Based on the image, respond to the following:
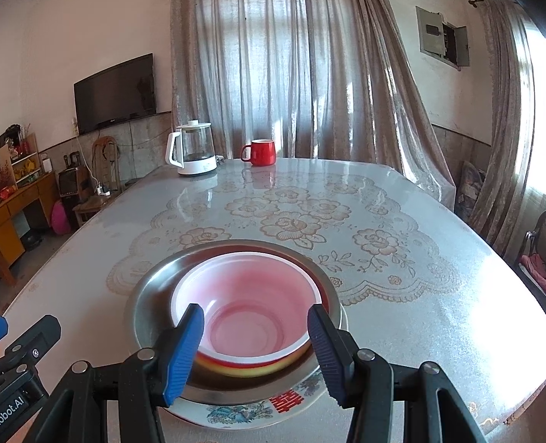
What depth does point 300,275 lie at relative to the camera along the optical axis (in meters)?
0.197

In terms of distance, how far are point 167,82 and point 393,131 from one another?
186.9cm

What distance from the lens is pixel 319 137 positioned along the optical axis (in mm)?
1826

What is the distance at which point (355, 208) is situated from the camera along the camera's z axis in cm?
50.4

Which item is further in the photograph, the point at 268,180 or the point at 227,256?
the point at 268,180

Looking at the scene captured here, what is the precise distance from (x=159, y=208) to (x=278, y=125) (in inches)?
60.07

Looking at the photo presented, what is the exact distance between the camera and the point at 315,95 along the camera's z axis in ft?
5.452

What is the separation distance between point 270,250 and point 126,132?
2280mm

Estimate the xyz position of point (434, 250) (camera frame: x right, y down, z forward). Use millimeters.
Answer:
(299, 45, 361)

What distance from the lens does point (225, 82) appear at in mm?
1628

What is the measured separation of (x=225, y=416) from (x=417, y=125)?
213.7 centimetres

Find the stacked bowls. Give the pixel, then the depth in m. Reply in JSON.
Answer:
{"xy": [245, 315], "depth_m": 0.213}

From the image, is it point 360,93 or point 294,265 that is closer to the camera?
point 294,265

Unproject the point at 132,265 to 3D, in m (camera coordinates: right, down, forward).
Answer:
(-0.216, 0.065, 0.314)

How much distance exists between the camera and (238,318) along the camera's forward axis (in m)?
0.210

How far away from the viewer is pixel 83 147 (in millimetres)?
1800

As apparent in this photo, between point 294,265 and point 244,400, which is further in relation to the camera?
point 294,265

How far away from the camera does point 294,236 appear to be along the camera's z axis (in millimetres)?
397

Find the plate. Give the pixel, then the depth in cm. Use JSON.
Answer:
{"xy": [237, 413], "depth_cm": 11.8}
